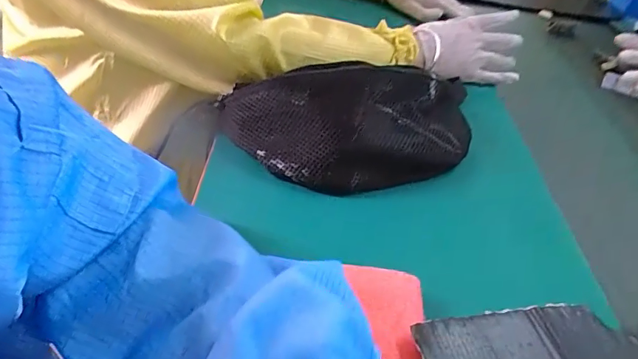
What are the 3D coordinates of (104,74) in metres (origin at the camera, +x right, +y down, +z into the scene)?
(-0.291, -0.142, 0.616)

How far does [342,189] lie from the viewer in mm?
424

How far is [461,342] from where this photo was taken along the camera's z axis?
29.1cm

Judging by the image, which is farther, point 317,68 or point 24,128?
point 317,68

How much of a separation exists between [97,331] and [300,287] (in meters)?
0.120

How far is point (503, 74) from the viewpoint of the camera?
2.070 ft

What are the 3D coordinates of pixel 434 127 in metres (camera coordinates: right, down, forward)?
(0.122, -0.055, 0.481)

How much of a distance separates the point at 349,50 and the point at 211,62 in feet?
0.543

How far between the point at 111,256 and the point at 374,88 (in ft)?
0.909

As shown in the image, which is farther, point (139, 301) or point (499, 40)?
point (499, 40)

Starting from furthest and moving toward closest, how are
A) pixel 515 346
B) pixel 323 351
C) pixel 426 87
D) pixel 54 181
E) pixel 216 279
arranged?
pixel 426 87
pixel 515 346
pixel 216 279
pixel 54 181
pixel 323 351

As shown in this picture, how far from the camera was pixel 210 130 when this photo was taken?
45.4 centimetres

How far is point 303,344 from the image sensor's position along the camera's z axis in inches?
7.64

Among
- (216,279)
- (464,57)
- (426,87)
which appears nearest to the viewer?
(216,279)

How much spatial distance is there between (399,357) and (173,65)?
0.413 metres

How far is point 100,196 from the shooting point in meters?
0.271

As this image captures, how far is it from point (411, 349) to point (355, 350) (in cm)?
11.0

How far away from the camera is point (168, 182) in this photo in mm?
332

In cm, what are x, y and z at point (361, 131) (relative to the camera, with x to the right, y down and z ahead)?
(4.0, -4.6, 43.1)

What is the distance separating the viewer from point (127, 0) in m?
0.473

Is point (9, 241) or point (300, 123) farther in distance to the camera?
point (300, 123)

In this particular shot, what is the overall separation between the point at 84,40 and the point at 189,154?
9.46 inches

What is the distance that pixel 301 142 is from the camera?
1.391 ft
